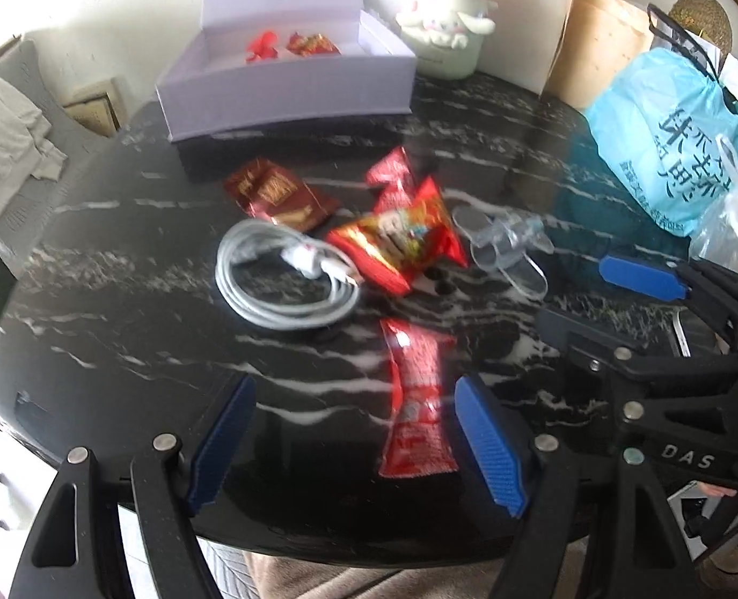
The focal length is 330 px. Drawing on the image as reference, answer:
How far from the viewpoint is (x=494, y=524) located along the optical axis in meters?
0.121

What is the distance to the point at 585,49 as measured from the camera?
10.21 inches

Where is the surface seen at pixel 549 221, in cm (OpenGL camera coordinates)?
(13.7, 5.7, -21.7)

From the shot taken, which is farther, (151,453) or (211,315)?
(211,315)

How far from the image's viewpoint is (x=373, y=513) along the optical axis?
12.3 centimetres

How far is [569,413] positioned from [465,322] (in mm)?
81

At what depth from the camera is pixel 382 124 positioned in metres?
0.256

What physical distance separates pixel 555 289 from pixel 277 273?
0.557 feet

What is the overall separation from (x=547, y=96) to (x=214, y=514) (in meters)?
0.554

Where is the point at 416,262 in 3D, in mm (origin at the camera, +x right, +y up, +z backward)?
(24, 19, -165)

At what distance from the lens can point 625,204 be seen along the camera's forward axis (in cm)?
24.7

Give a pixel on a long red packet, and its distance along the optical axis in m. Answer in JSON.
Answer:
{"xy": [417, 401], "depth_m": 0.136}

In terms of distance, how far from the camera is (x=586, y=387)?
0.512 feet

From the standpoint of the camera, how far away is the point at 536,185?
0.237 meters

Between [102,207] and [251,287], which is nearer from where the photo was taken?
[251,287]

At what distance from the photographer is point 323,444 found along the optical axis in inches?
5.34

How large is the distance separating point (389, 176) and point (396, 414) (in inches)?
5.68

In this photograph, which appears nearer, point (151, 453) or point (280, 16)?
point (151, 453)
